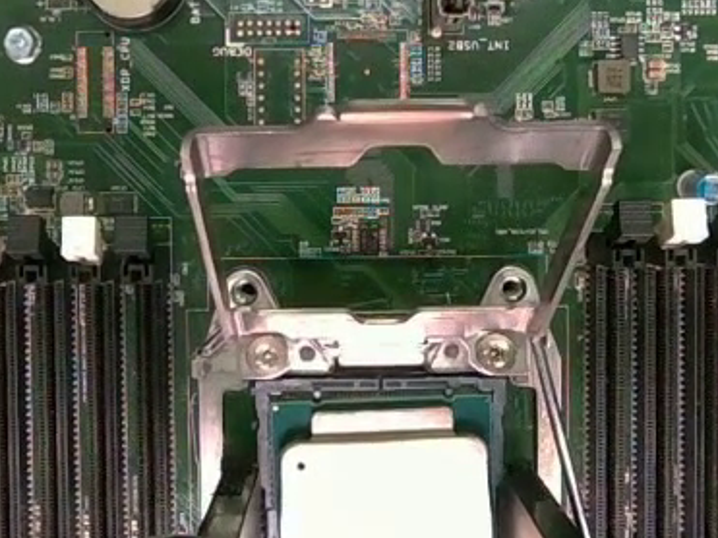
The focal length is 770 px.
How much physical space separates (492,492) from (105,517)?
0.081 m

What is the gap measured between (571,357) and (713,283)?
0.033 metres

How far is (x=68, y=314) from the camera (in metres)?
0.158

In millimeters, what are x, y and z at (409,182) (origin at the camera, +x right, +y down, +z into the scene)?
(11, -18, 162)

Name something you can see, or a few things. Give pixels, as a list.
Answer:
- shiny metal lid (401, 140)

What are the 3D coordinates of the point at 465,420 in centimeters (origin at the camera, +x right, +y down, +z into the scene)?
(2.2, 3.1, 16.0)

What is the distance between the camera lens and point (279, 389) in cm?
16.0

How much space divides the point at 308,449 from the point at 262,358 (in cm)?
2.1

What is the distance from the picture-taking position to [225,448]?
0.540 ft

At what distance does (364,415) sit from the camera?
0.519 ft

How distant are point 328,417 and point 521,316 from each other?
0.147 ft

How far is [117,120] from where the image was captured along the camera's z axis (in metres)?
0.159

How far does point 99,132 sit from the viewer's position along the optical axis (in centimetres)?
15.9

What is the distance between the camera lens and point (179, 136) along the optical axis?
16.0cm

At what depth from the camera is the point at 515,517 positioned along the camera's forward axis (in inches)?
5.45
